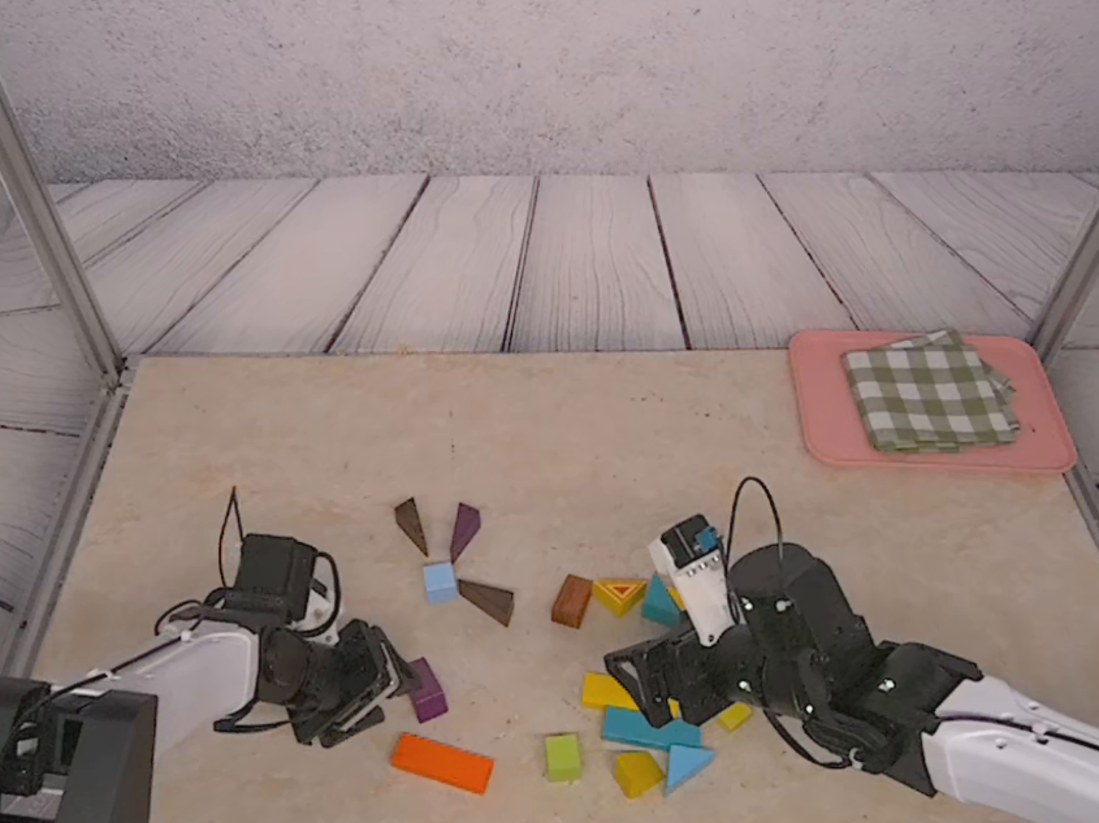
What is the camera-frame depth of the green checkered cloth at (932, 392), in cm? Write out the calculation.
Real span ≈ 19.1 cm
Opposite edges: (856, 402), (1009, 381)
Span in pixels = √((1009 − 856)² + (402 − 381)²) = 154 px
Focal length ≈ 980 px
Distance = focal length × real span / span in pixels = 980 × 19.1 / 154 = 121.5 cm
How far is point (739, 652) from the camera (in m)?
0.72
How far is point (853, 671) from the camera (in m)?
0.65
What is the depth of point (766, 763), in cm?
90.0
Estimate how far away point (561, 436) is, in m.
1.17
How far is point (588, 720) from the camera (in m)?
0.93
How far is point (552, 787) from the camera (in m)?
0.89
